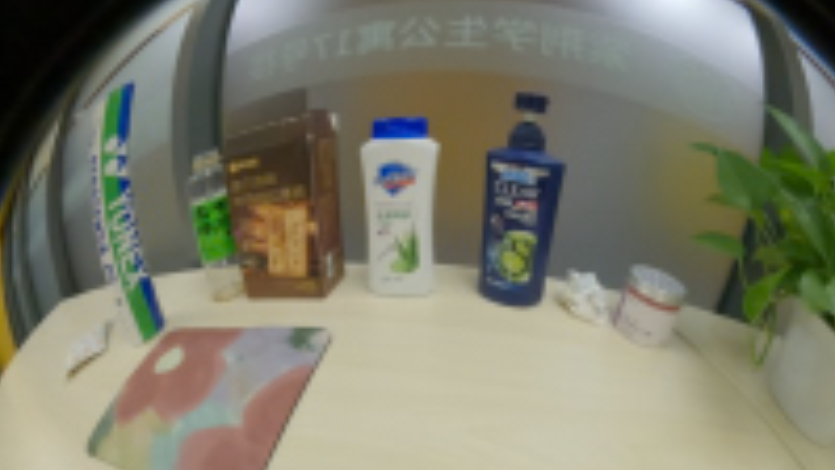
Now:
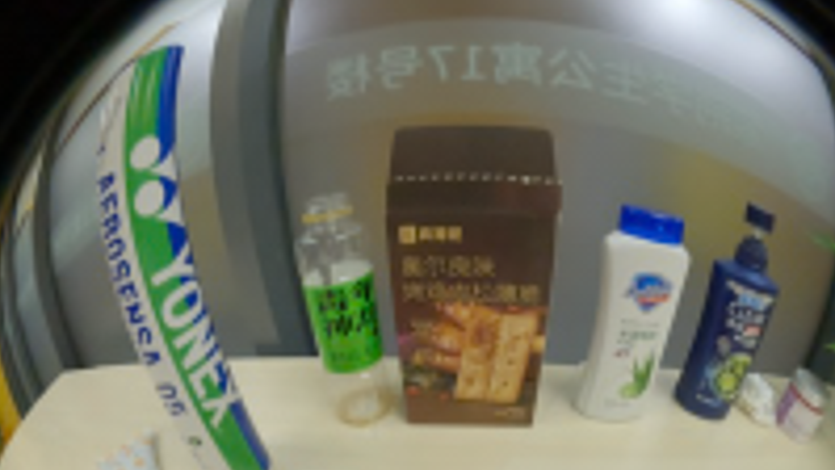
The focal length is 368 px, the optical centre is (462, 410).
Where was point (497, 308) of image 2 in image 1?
[281, 205]
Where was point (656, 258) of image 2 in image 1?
[400, 150]
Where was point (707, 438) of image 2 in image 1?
[490, 317]
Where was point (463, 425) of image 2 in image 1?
[279, 298]
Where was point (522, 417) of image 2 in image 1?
[316, 290]
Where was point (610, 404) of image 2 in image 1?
[385, 280]
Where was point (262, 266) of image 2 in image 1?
hidden
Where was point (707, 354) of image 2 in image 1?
[488, 237]
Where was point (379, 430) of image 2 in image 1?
[231, 303]
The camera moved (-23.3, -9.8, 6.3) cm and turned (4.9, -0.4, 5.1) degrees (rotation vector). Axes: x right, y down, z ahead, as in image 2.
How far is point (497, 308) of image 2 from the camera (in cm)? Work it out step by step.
Match in image 1: (281, 205)
Lens distortion: too large to triangulate
Depth by eye ≈ 26.7 cm
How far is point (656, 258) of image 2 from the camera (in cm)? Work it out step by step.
Match in image 1: (400, 150)
Lens distortion: too large to triangulate
Depth by eye ≈ 23.8 cm
